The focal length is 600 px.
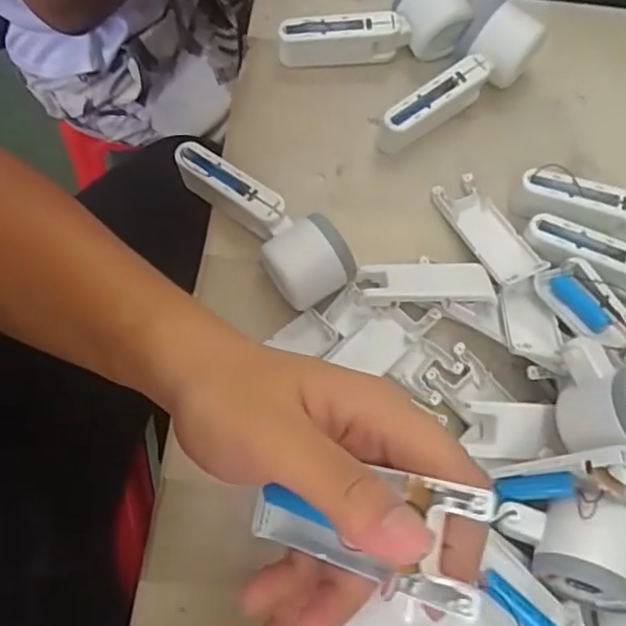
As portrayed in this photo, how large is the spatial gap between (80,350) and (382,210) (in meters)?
0.286

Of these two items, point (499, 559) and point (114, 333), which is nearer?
point (114, 333)

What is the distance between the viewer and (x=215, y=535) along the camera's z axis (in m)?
0.414

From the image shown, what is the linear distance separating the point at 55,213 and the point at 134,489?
22.3 centimetres

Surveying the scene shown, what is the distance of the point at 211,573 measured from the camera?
407 millimetres

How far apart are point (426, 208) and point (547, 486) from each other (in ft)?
0.756

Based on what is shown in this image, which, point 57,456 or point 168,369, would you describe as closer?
point 168,369

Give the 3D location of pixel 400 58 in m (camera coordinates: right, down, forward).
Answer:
(0.078, -0.231, 0.544)

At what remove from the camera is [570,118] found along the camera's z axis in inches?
21.26

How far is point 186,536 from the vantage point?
0.413 m

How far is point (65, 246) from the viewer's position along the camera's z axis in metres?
0.297

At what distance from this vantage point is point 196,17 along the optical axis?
75.4 centimetres

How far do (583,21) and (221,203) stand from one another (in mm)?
389

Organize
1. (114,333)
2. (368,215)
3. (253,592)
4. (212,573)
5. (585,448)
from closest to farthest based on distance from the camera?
(253,592)
(114,333)
(585,448)
(212,573)
(368,215)

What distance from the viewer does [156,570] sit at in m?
0.405

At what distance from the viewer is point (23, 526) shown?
1.339ft

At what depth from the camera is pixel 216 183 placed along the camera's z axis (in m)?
0.456

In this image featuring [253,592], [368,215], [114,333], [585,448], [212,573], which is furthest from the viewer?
[368,215]

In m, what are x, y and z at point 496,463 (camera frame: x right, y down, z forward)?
(0.122, 0.101, 0.412)

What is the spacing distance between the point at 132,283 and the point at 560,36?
1.617 ft

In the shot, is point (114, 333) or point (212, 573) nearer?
point (114, 333)

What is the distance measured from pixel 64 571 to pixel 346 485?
0.309 m

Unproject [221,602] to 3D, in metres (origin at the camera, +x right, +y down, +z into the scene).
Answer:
(-0.063, 0.196, 0.403)
